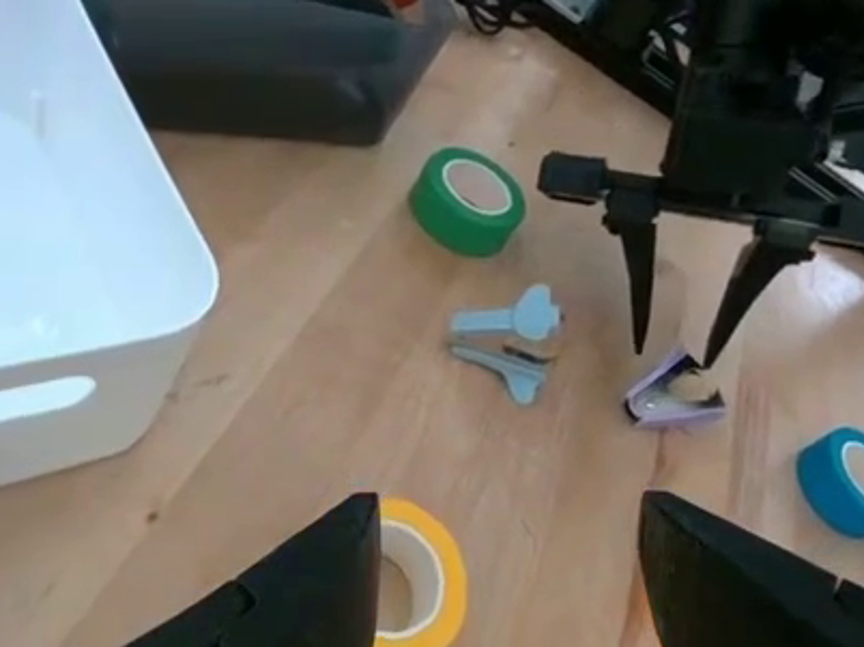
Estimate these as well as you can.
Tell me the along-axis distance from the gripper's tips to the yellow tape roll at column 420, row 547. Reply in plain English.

The gripper's remaining advance to be level with the yellow tape roll at column 420, row 547 is 124 mm.

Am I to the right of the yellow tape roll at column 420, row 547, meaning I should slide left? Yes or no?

yes

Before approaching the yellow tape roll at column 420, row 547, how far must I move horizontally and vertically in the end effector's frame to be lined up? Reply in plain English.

To line the gripper up with the yellow tape roll at column 420, row 547 in its own frame, it should move 19 mm left and 84 mm down.

